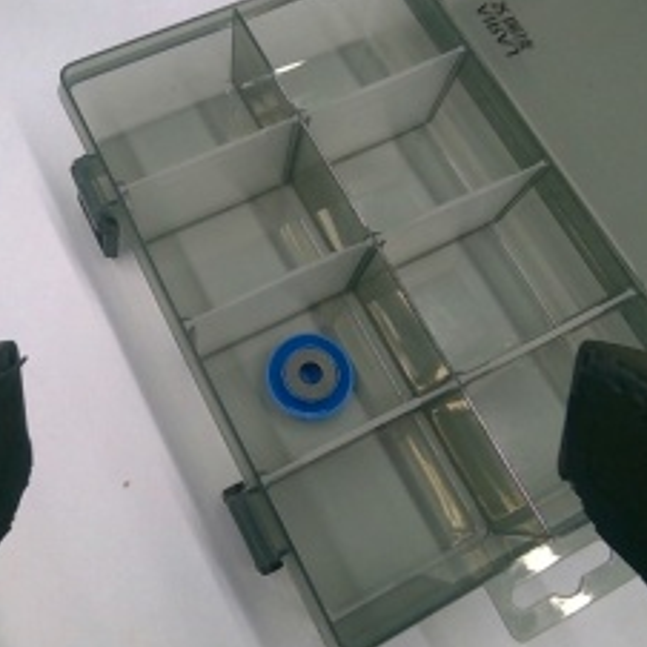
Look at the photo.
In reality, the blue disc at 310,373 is 29 millimeters wide.
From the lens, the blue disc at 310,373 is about 214 millimeters away.
